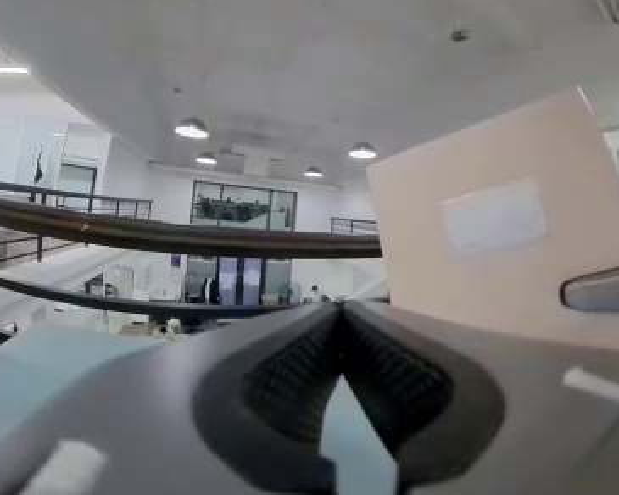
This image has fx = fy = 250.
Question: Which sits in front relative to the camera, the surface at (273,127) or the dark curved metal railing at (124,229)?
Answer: the dark curved metal railing at (124,229)

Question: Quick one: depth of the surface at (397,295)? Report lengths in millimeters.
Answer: 300 millimeters

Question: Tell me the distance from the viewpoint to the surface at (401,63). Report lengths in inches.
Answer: 120.2 inches

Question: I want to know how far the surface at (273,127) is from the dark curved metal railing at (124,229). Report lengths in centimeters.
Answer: 533.4 centimeters

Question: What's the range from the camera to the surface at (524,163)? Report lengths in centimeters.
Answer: 18.7 centimeters

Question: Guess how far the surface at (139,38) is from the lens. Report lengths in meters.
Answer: 2.500 meters

